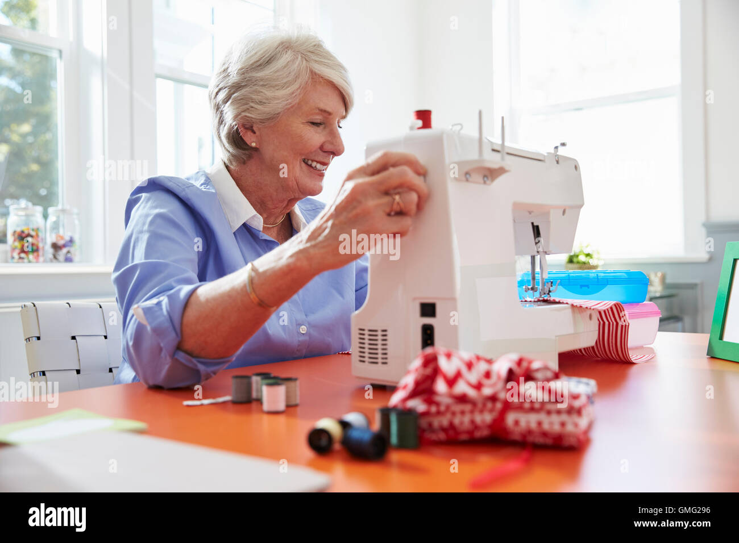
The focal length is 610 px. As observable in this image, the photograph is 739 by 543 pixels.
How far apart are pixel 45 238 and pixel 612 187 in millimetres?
3591

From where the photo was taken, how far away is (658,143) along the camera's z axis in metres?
4.12

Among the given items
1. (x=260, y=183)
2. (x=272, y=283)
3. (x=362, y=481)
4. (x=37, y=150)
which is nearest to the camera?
(x=362, y=481)

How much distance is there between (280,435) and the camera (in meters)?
0.75

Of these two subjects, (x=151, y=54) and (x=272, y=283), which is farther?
(x=151, y=54)

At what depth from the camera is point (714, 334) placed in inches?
54.3

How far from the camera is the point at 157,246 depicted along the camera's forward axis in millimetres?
1216

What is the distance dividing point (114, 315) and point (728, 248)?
5.04 feet

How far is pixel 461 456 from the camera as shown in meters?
0.66

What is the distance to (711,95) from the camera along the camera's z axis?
3775 mm

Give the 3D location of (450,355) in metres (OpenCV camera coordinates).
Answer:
(0.09, 0.10, 0.70)

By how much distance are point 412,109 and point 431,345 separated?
169 inches

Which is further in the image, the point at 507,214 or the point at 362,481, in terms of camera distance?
the point at 507,214

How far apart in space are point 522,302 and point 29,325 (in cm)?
114

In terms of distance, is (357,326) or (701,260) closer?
(357,326)

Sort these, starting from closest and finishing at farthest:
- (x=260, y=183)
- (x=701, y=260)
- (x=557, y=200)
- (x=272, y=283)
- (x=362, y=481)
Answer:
(x=362, y=481), (x=272, y=283), (x=557, y=200), (x=260, y=183), (x=701, y=260)

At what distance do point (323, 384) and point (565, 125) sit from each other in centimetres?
400

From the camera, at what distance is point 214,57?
3637mm

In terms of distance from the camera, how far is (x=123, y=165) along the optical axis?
297 cm

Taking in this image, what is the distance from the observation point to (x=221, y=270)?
4.66 feet

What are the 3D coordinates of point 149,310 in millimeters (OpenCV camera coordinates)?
(-382, 68, 1056)

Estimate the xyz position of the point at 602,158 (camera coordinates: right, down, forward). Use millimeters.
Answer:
(1670, -812, 4344)

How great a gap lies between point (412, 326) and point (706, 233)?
344 cm
